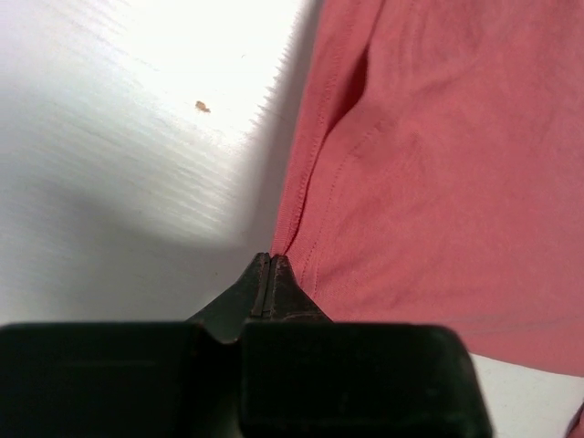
In this image, the surface at x=504, y=226 is behind the surface at x=47, y=80 by roughly 0.088 meters.
Of the surface at x=435, y=156 and the surface at x=426, y=318, the camera is closer to the surface at x=435, y=156.
Of the surface at x=570, y=166 and the surface at x=264, y=291, the one in front from the camera's view is the surface at x=264, y=291.
The actual distance between the surface at x=47, y=80 and the surface at x=570, y=166 is close to 0.286 meters.
The surface at x=52, y=112 lies at a distance from the surface at x=435, y=156 of about 0.182 meters.
The surface at x=52, y=112 is at a depth of 0.139 meters.
